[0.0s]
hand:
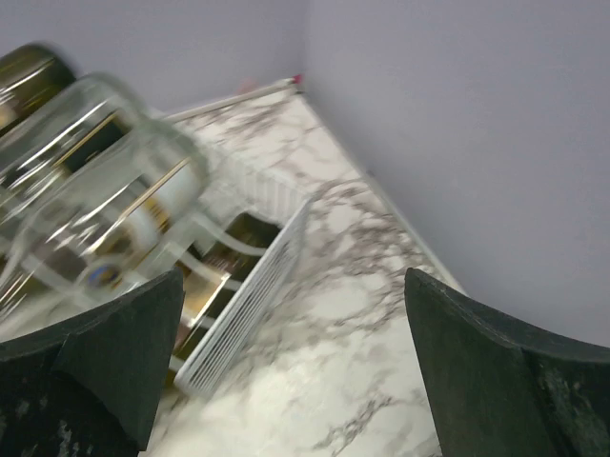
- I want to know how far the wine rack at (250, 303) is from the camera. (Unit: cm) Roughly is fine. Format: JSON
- {"value_cm": 35}
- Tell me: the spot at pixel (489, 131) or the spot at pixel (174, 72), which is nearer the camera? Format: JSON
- {"value": "spot at pixel (489, 131)"}
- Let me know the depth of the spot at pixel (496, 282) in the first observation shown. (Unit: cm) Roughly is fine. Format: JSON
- {"value_cm": 49}
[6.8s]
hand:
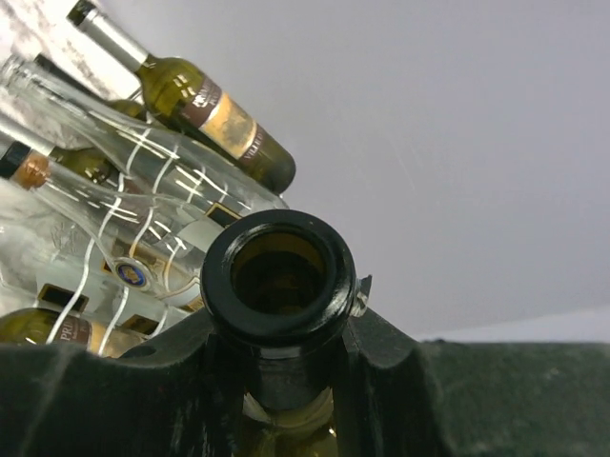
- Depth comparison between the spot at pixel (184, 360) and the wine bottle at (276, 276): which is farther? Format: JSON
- {"value": "wine bottle at (276, 276)"}
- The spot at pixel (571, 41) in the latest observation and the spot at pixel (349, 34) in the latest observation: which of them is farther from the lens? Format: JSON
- {"value": "spot at pixel (349, 34) in the latest observation"}
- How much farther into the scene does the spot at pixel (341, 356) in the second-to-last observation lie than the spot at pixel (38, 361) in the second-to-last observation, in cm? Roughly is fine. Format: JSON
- {"value_cm": 36}
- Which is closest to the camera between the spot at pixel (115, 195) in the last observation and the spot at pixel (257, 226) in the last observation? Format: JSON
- {"value": "spot at pixel (257, 226) in the last observation"}
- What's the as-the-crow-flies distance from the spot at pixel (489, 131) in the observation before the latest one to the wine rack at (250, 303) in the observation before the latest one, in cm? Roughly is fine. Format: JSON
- {"value_cm": 31}
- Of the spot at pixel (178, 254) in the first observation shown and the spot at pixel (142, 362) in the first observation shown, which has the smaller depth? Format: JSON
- {"value": "spot at pixel (142, 362) in the first observation shown"}
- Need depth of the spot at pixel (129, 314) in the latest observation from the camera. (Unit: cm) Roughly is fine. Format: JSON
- {"value_cm": 39}
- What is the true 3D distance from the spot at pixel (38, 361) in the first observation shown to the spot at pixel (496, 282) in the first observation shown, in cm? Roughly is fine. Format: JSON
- {"value_cm": 52}
